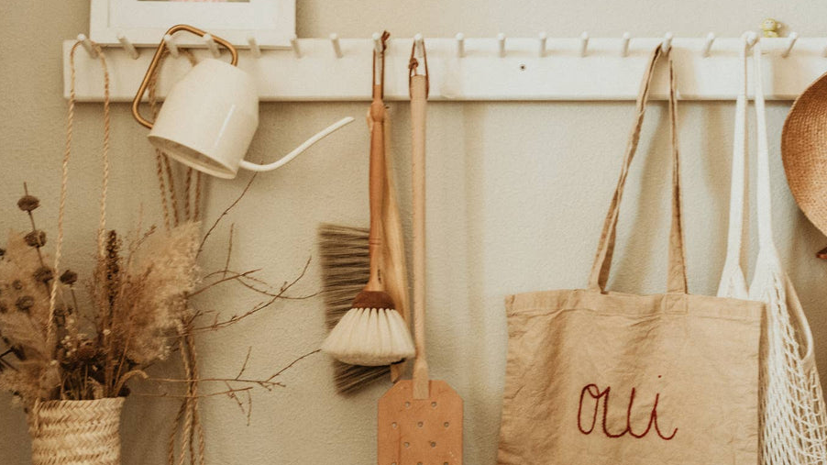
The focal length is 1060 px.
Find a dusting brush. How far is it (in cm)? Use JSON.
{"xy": [373, 303], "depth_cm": 142.0}
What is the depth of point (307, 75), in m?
1.513
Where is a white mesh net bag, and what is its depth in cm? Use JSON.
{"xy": [785, 399], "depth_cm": 140.9}
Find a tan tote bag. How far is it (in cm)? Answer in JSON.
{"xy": [630, 435], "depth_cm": 144.5}
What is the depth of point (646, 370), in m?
1.448
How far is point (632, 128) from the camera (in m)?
1.491
